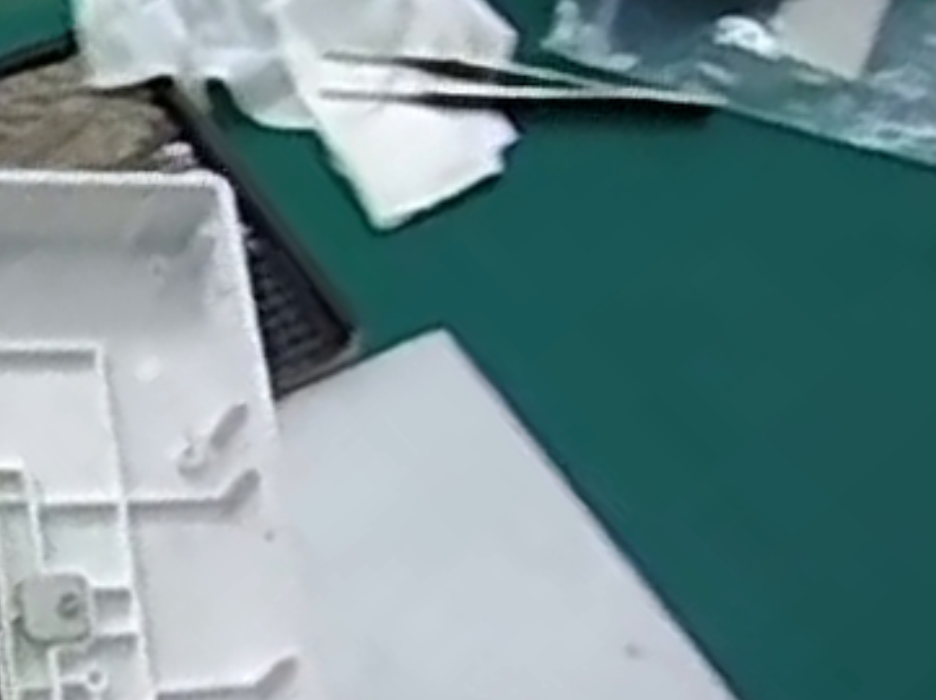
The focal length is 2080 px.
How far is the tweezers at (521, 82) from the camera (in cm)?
64.1
